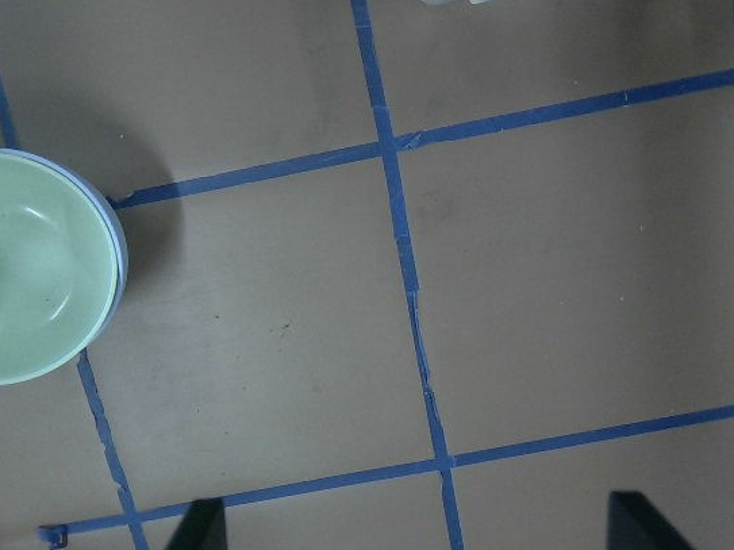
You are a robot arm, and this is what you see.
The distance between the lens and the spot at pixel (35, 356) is 39.6 centimeters.
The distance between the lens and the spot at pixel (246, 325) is 45.6 centimeters.
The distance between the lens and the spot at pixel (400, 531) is 49.6 centimeters.
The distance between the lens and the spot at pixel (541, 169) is 42.6 centimeters.
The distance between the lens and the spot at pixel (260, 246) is 44.2 centimeters.
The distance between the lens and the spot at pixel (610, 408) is 47.1 centimeters.
